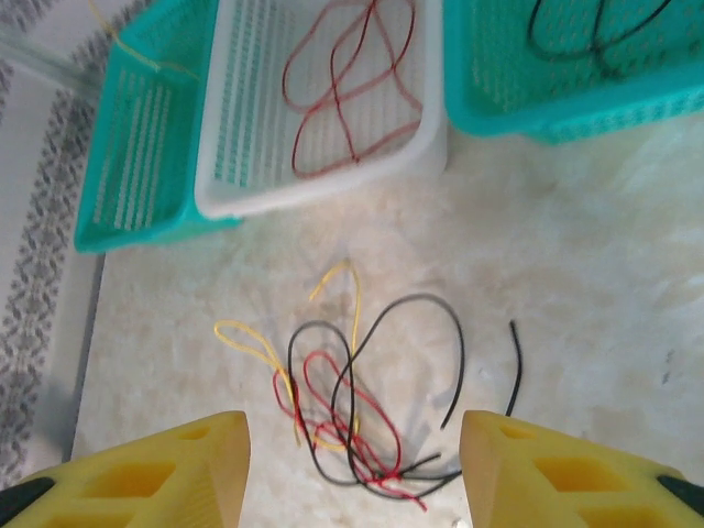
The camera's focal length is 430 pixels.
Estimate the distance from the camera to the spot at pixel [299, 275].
18.5 inches
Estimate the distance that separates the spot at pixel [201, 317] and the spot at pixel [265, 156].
8.8 inches
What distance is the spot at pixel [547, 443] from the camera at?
2.9 inches
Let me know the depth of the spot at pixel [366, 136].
17.5 inches
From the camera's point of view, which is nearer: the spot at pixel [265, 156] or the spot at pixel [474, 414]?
The spot at pixel [474, 414]
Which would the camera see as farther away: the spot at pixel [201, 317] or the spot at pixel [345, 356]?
The spot at pixel [201, 317]
